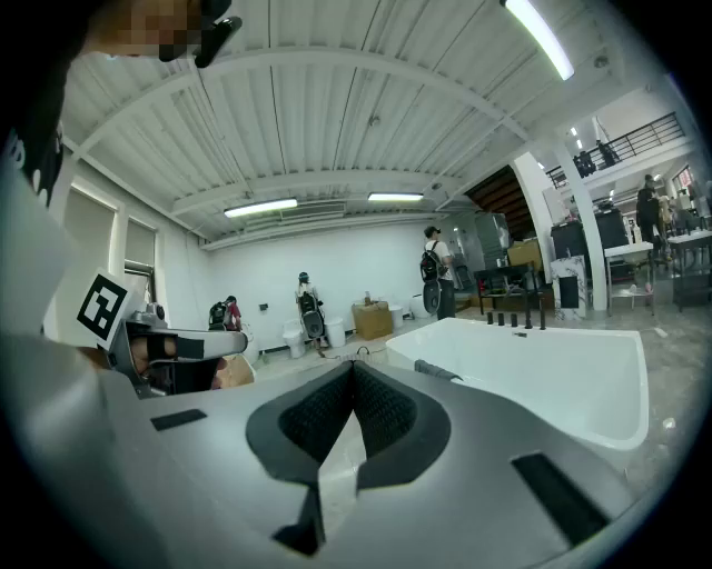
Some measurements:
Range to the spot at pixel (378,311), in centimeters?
316.5

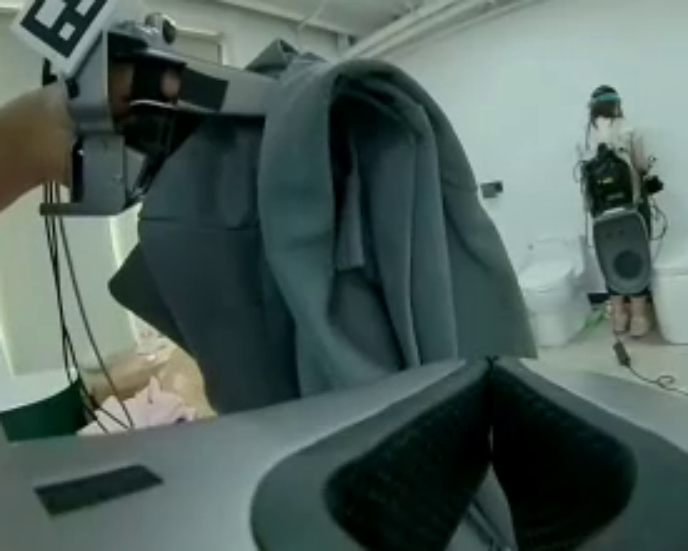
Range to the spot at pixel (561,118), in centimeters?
225.4

